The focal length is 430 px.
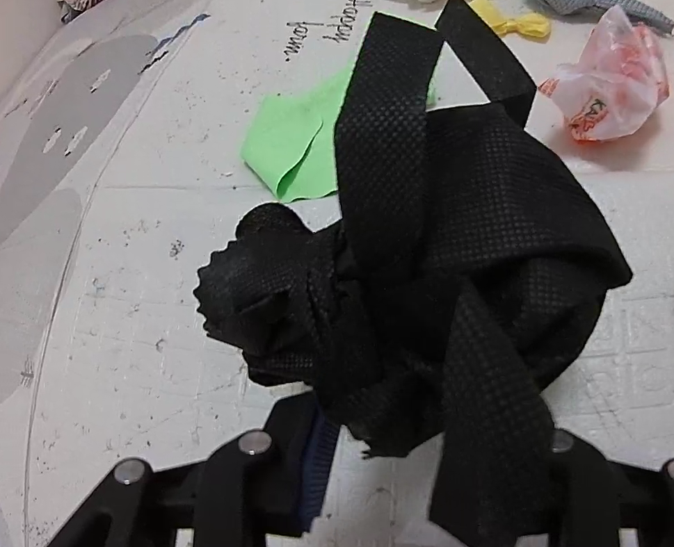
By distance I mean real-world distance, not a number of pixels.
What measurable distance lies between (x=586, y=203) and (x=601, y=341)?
0.10 m

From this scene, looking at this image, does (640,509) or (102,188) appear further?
(102,188)

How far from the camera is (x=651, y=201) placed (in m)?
0.17

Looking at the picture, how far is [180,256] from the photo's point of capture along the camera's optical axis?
241mm

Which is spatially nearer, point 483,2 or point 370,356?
point 370,356

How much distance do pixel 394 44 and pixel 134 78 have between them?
42.6 centimetres

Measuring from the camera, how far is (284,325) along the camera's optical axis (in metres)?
0.11

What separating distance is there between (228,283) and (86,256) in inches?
8.23

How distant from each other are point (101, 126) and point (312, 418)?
1.374 feet

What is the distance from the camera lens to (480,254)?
7.9cm

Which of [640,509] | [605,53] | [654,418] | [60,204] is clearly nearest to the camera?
[640,509]

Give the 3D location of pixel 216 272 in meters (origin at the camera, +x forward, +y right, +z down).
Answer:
(0.122, -0.035, 0.000)

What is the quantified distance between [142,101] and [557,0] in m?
0.36

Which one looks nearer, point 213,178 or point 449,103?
point 449,103

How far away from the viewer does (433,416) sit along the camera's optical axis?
0.09 metres

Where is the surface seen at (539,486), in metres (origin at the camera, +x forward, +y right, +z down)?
(0.064, 0.035, 0.039)

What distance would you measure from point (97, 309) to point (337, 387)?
21.2 centimetres

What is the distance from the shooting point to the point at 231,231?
238 mm

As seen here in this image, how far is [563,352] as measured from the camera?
0.272 ft

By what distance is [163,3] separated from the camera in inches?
21.30

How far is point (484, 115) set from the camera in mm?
90

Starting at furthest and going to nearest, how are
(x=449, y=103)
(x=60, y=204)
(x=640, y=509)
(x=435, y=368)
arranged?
1. (x=60, y=204)
2. (x=449, y=103)
3. (x=435, y=368)
4. (x=640, y=509)

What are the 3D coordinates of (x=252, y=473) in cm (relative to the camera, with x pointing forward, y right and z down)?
(7.6, -1.8, 3.9)
